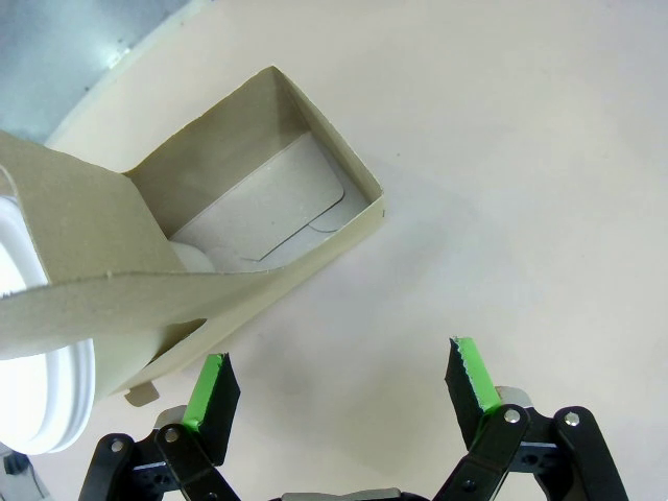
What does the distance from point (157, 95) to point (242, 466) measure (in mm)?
302

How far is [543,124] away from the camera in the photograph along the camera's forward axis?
0.23 metres

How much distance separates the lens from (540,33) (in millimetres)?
233

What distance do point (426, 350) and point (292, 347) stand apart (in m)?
0.09

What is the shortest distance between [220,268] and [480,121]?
20.7 cm

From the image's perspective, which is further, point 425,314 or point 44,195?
point 425,314

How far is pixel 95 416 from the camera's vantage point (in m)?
0.26

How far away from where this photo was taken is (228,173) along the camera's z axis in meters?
0.24

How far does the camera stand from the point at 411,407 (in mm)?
228

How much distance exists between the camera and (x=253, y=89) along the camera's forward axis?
0.576 feet

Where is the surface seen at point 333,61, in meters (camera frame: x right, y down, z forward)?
(0.000, -0.144, 0.255)

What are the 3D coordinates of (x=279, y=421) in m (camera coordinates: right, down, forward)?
(-0.037, 0.113, 0.240)

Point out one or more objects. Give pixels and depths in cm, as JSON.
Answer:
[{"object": "carrier", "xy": [262, 208], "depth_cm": 25.3}]

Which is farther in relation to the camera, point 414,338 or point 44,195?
point 414,338

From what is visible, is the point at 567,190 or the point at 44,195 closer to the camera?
the point at 44,195

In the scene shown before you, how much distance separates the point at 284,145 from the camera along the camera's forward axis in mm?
251

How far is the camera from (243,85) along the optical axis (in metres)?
0.17

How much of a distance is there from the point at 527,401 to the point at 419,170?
6.89 inches
